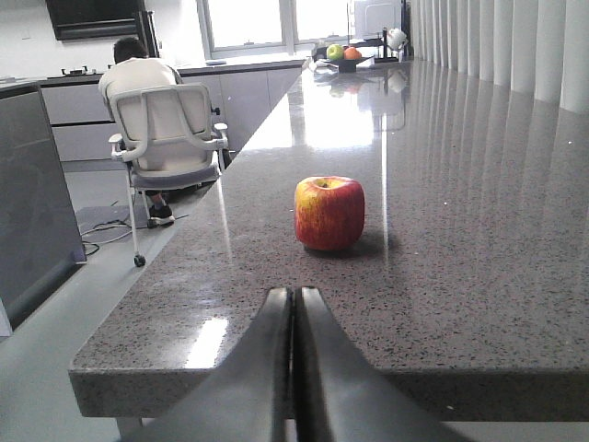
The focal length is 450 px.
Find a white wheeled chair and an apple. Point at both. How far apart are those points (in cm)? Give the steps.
White wheeled chair: pixel (166, 128), depth ≈ 211.9 cm
Apple: pixel (330, 213), depth ≈ 40.0 cm
Gap in the image plane ≈ 72.6 cm
Depth gap = 211.9 - 40.0 = 171.9 cm
Total distance = √(gap in the image plane² + depth gap²) = √(72.6² + 171.9²) = 186.6 cm
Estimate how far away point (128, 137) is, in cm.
215.8
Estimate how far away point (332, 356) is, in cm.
8.7
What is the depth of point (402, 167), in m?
0.671
